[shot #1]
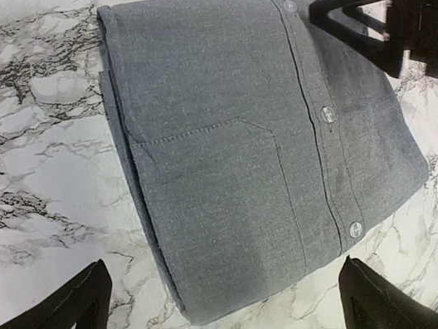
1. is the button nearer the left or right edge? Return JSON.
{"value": "right"}
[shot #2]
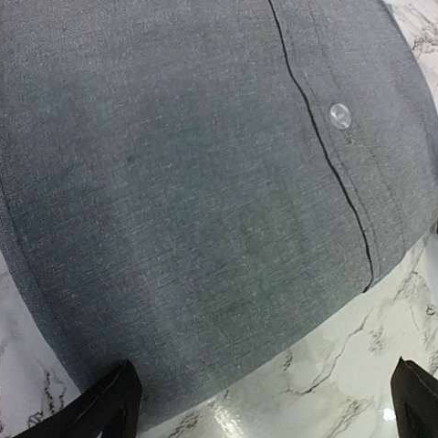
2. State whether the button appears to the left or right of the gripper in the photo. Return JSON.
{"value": "right"}
